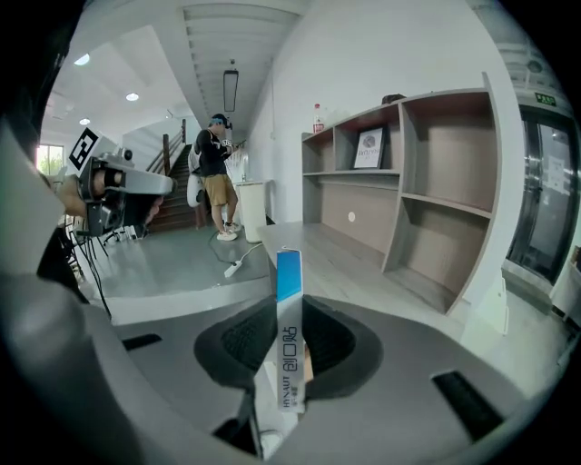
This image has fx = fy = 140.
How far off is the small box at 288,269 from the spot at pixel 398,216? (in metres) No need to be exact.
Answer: 0.41 m
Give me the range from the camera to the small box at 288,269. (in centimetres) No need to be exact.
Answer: 11 cm
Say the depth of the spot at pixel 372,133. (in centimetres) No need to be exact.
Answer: 44 cm
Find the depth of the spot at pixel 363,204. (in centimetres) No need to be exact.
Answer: 60 cm
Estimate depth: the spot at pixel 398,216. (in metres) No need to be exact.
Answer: 0.35 m
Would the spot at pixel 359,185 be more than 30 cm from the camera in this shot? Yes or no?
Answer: yes
